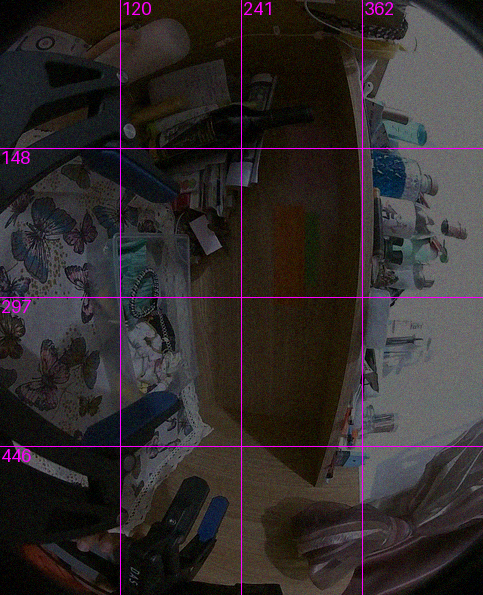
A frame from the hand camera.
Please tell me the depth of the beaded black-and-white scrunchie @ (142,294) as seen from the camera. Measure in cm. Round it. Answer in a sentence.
I'd estimate 27 cm.
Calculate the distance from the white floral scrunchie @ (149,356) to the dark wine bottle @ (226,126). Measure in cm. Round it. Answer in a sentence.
My estimate is 32 cm.
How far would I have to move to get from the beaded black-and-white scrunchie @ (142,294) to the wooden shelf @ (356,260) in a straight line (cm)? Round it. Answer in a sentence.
They're about 26 cm apart.
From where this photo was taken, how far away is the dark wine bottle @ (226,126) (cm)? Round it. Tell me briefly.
24 cm, roughly.
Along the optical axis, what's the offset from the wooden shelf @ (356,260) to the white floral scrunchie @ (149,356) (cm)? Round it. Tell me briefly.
Estimated 4 cm.
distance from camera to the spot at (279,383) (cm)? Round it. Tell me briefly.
53 cm or so.
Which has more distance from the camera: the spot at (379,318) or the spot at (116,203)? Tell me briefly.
Probably the spot at (116,203).
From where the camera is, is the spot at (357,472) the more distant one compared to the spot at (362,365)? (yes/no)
yes
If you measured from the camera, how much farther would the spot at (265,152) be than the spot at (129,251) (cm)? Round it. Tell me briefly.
Close to 14 cm.
